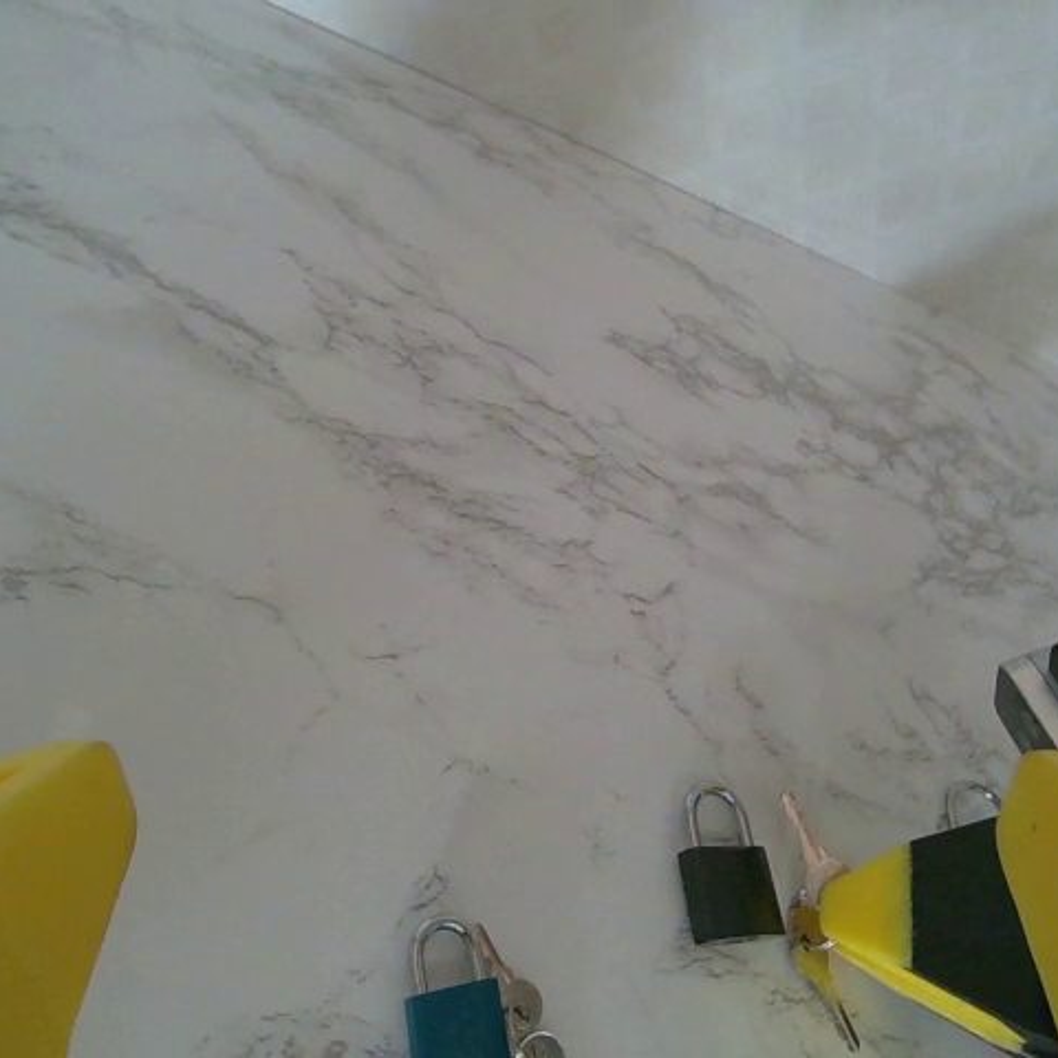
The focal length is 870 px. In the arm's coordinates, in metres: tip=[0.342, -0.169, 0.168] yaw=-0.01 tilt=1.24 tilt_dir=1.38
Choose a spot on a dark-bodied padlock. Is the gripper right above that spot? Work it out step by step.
Dark-bodied padlock: pixel (728, 887)
Where the gripper would land: (248, 1010)
Error right in the picture ≈ 0.136 m
Error up in the picture ≈ 0.046 m
Picture right, in the arm's axes = (cos(yaw), sin(yaw)) = (cos(-0.01), sin(-0.01)) = (1.000, -0.010)
Picture up, in the arm's axes = (-sin(yaw), cos(yaw)) = (0.010, 1.000)
Move = error right × picture right + error up × picture up = 0.136 × (1.000, -0.010) + 0.046 × (0.010, 1.000) = (0.136, 0.045) m
New position = tip + move = (0.342, -0.169) + (0.136, 0.045) = (0.478, -0.124) m
Length of the move = √(0.136² + 0.045²) = 0.143 m
Lined up (within 0.02 m)? 0.143 ≥ 0.02, so no
